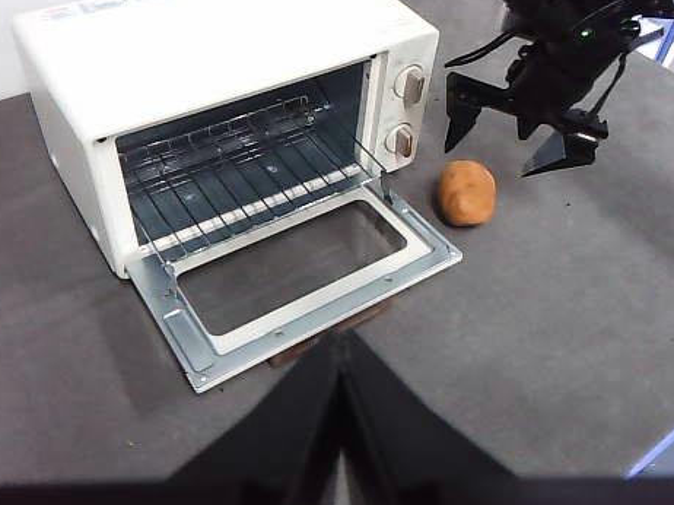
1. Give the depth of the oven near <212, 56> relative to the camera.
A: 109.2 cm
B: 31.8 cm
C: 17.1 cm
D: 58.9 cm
D
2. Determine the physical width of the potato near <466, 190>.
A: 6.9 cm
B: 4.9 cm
A
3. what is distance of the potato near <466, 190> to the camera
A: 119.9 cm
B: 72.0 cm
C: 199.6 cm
B
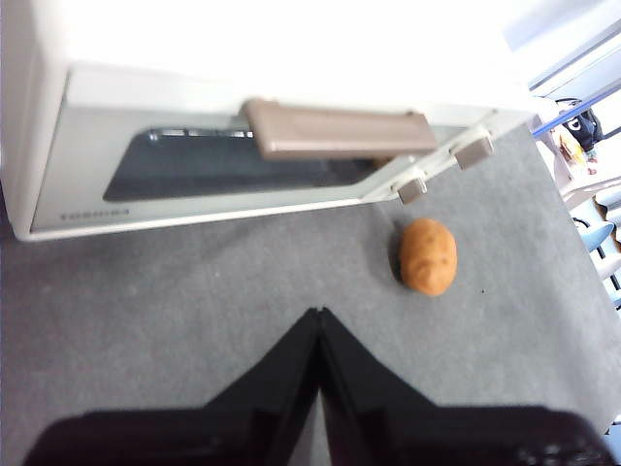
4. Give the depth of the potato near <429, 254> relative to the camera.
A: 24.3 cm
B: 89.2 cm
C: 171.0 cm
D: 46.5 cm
D
